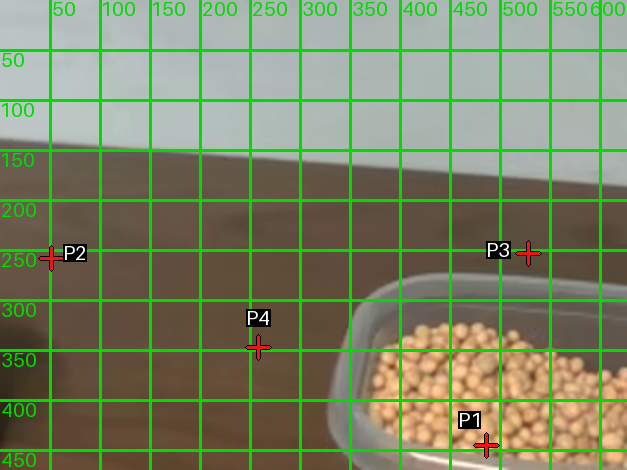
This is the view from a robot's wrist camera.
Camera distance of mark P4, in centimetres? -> 42.6 centimetres.
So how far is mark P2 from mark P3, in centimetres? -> 27.4 centimetres.
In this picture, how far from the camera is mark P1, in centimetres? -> 26.5 centimetres.
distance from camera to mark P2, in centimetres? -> 51.6 centimetres.
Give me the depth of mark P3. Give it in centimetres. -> 49.7 centimetres.
